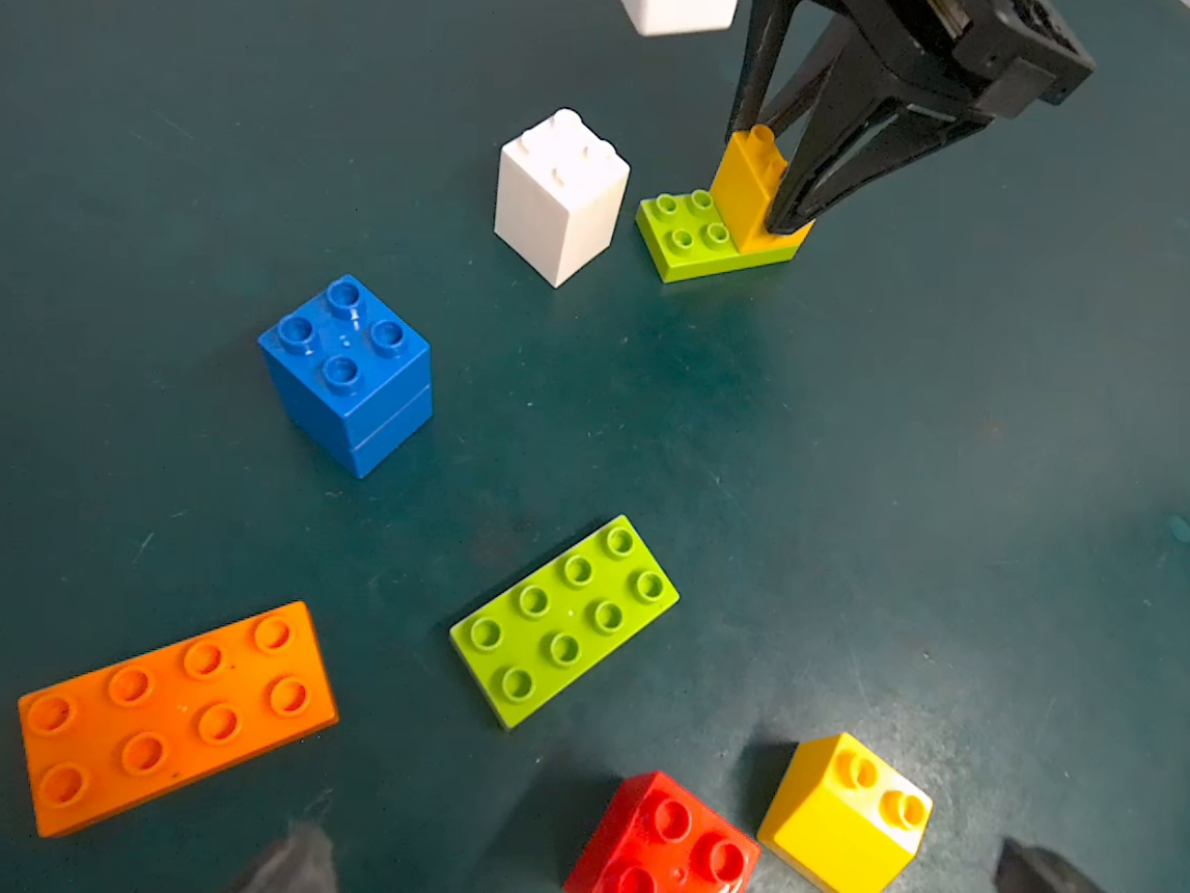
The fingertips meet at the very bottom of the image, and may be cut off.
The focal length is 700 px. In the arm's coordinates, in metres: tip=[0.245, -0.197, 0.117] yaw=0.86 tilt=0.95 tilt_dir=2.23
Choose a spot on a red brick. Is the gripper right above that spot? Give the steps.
Red brick: pixel (666, 889)
Going straight down, the gripper lands at: (575, 875)
Error right in the picture: about 0.019 m
Error up in the picture: about -0.002 m
Picture right, in the arm's axes = (cos(yaw), sin(yaw)) = (cos(0.86), sin(0.86)) = (0.652, 0.758)
Picture up, in the arm's axes = (-sin(yaw), cos(yaw)) = (-0.758, 0.652)
Move = error right * picture right + error up * picture up = 0.019 * (0.652, 0.758) + (-0.002) * (-0.758, 0.652) = (0.014, 0.013) m
Goal = tip + move = (0.245, -0.197) + (0.014, 0.013) = (0.259, -0.184) m
Distance to move = sqrt(0.014^2 + 0.013^2) = 0.019 m
Lined up (within 0.02 m)? 0.019 < 0.02, so yes
